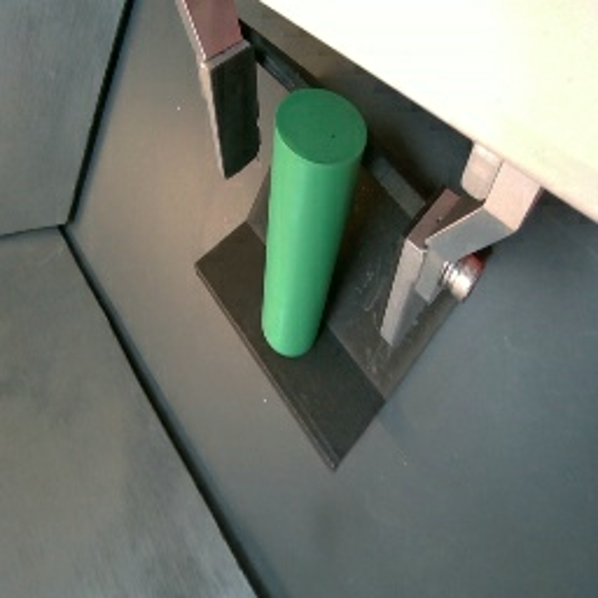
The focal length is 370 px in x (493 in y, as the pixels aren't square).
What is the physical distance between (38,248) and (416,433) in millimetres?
361

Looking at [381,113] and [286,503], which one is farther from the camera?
[286,503]

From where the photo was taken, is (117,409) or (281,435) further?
(117,409)

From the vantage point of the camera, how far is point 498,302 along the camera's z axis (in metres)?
0.170

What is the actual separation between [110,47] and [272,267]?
23.2 cm

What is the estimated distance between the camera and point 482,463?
0.590ft

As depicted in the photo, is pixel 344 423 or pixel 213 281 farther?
pixel 213 281

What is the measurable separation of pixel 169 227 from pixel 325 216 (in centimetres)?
18.6

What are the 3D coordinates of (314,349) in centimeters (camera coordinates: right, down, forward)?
(1.2, 2.1, 20.5)

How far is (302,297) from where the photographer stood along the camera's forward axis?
164 mm

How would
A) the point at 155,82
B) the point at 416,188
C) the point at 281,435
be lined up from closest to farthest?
the point at 416,188, the point at 281,435, the point at 155,82

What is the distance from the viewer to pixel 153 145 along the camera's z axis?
0.932 ft

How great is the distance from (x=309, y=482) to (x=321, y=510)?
0.015 m

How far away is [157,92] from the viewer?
0.276 metres

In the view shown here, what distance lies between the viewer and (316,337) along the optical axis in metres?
0.207

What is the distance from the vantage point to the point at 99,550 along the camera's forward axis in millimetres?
262

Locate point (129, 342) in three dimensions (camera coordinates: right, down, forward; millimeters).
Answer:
(-144, 29, 322)

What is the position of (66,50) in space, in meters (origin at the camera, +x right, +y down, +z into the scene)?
(-0.179, -0.148, 0.287)

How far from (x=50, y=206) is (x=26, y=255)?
44 millimetres

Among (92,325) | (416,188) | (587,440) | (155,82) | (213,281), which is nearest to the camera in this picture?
(416,188)

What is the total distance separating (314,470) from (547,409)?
0.428 feet

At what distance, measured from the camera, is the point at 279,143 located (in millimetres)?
123

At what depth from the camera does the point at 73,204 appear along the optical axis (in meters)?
0.348
